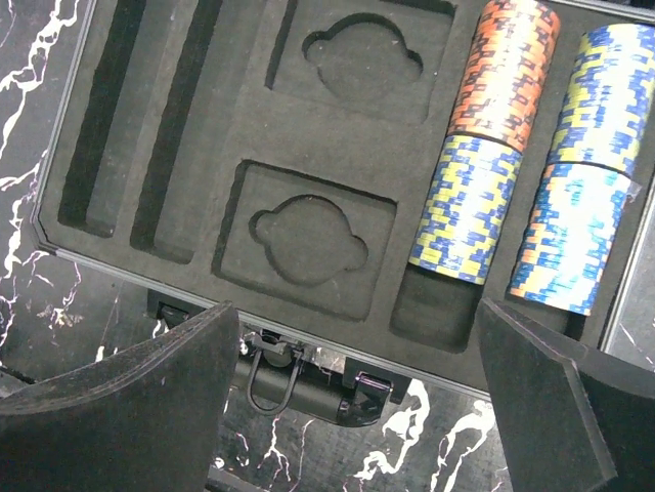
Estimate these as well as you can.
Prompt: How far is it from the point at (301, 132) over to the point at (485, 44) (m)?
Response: 0.102 meters

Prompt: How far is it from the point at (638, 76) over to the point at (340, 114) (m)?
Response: 0.142 meters

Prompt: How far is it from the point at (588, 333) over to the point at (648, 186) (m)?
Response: 0.077 meters

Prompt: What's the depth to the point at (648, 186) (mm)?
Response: 202 millimeters

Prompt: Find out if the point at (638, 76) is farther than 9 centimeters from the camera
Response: yes

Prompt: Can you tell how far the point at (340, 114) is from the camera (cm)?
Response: 23.5 centimeters

